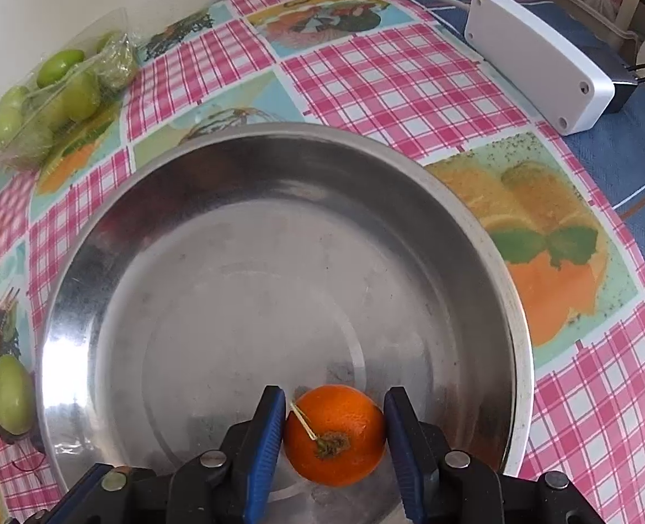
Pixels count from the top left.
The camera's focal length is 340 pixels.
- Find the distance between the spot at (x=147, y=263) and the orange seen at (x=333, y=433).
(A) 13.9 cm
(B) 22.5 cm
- (A)
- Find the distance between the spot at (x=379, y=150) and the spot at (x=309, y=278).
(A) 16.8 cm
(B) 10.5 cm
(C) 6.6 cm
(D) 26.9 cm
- (C)
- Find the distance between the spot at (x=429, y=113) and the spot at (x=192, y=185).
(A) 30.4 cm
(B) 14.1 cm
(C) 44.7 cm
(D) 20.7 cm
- (B)
